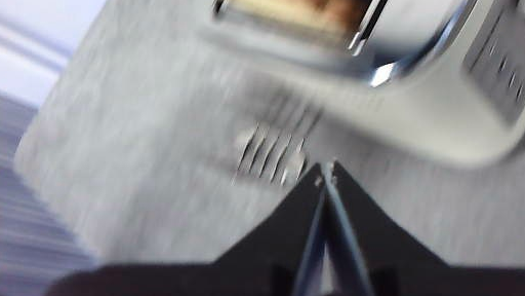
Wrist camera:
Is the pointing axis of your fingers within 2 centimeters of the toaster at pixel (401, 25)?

no

